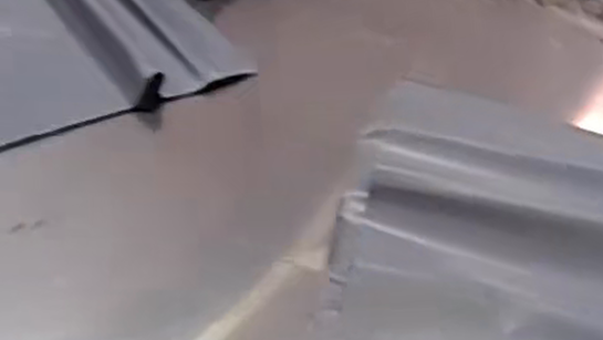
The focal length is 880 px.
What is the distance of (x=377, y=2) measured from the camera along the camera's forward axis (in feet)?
3.894

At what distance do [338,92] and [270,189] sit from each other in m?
0.159

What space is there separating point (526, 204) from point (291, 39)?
0.380 m

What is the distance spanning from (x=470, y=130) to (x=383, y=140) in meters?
0.103

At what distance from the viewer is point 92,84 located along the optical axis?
95.1 cm

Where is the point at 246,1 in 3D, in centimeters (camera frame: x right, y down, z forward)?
(-7.4, -22.6, 116.9)

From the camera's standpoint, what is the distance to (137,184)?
0.882m

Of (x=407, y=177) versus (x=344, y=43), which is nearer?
(x=407, y=177)

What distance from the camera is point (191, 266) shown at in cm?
87.0

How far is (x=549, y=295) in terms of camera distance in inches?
30.85

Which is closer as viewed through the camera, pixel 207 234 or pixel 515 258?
pixel 515 258

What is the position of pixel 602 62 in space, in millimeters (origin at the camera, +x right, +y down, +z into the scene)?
(381, -137, 1144)

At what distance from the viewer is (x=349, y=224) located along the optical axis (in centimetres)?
82.6

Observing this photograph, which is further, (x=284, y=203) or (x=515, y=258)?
(x=284, y=203)

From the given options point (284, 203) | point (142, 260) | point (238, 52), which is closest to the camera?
point (142, 260)

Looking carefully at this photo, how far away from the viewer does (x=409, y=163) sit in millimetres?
876

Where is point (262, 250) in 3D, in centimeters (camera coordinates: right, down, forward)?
(-4.0, 8.2, 90.4)

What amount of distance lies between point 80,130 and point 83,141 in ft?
0.059

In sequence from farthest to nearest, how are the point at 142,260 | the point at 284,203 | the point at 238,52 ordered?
the point at 238,52, the point at 284,203, the point at 142,260

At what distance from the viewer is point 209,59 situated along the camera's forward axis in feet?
3.347

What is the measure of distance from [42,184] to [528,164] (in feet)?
1.601

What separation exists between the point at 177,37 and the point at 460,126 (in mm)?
344

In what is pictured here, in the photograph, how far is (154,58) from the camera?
989mm
